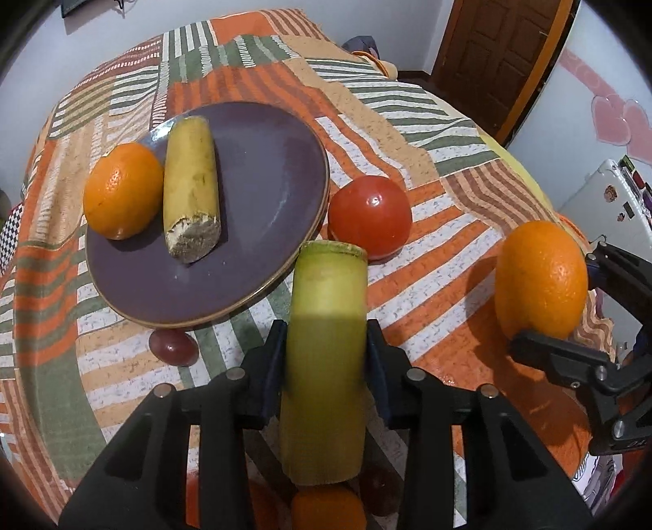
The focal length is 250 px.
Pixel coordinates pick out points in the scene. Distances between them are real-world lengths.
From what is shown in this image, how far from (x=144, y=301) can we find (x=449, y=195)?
0.231 m

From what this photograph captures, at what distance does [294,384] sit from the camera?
0.296 ft

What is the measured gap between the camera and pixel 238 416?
0.204 ft

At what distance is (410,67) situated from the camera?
58.98 inches

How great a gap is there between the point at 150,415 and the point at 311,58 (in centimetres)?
43.0

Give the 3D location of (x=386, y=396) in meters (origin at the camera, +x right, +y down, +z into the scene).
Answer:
(0.020, 0.043, 0.072)

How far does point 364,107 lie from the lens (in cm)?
22.1

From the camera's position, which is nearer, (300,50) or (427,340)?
(427,340)

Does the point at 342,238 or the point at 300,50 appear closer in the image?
the point at 342,238

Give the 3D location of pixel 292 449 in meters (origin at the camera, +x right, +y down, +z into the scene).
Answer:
(-0.014, 0.078, 0.083)

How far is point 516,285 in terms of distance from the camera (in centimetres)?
8.2

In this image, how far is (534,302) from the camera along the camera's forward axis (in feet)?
0.244

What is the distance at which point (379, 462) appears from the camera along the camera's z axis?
0.094m

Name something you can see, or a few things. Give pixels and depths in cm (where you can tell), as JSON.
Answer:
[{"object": "dark grape", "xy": [173, 347], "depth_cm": 10.6}, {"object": "cut banana", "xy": [190, 184], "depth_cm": 12.4}, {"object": "red tomato", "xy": [369, 216], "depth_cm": 12.0}, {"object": "wooden door", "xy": [501, 53]}, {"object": "purple plate", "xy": [269, 171], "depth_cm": 16.7}]

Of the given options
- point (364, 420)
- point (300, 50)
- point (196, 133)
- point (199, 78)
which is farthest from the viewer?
point (300, 50)

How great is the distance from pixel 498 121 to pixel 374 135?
1.818 metres

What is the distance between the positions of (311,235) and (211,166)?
7.9cm

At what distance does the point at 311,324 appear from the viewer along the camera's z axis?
0.319 feet
